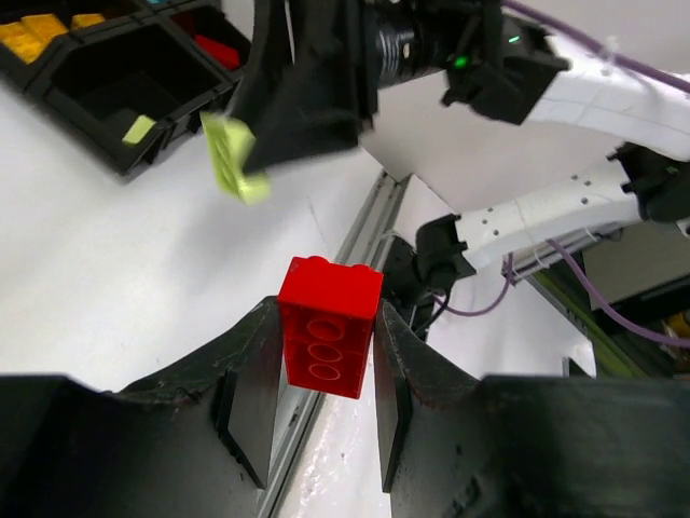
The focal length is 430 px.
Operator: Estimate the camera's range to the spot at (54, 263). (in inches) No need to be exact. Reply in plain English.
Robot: In this image, the depth of the spot at (54, 263) is roughly 15 inches.
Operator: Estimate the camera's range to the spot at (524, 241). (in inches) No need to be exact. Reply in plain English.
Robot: In this image, the depth of the spot at (524, 241) is roughly 20 inches.
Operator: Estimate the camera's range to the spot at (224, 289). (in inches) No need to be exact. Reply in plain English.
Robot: In this image, the depth of the spot at (224, 289) is roughly 19 inches.
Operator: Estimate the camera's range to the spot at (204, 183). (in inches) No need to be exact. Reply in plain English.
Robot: In this image, the depth of the spot at (204, 183) is roughly 21 inches.
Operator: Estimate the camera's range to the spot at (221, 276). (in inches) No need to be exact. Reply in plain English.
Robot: In this image, the depth of the spot at (221, 276) is roughly 19 inches.
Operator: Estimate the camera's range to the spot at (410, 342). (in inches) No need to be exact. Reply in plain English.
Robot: In this image, the depth of the spot at (410, 342) is roughly 4 inches.
